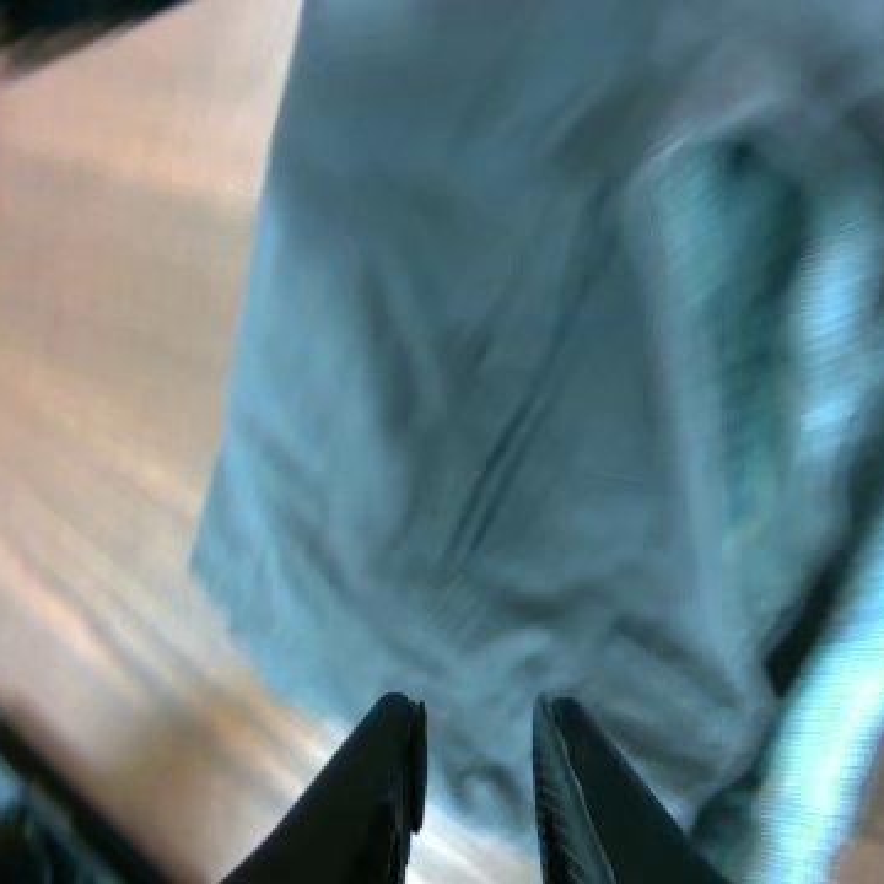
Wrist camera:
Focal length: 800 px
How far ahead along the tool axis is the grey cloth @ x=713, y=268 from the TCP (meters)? 0.177
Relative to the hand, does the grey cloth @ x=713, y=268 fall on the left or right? right
